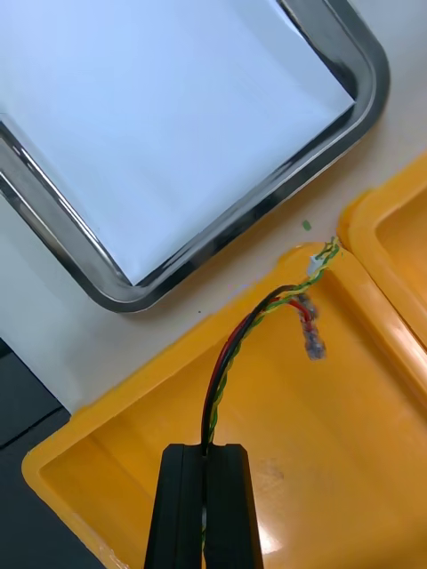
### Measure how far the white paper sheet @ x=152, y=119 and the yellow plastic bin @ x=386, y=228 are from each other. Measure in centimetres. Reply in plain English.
19.2 cm or so.

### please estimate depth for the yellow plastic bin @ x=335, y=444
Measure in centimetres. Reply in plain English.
It's about 30.5 cm away.

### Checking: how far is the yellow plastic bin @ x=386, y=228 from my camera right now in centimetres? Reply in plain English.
It's about 25.7 cm away.

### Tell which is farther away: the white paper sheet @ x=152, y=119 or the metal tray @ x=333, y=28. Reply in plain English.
I'd go with the white paper sheet.

